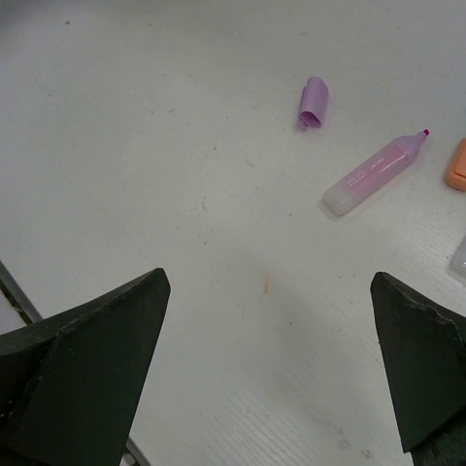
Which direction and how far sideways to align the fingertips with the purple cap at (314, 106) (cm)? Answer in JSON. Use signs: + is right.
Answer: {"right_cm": 3.0}
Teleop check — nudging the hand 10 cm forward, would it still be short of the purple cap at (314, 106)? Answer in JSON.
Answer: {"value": true}
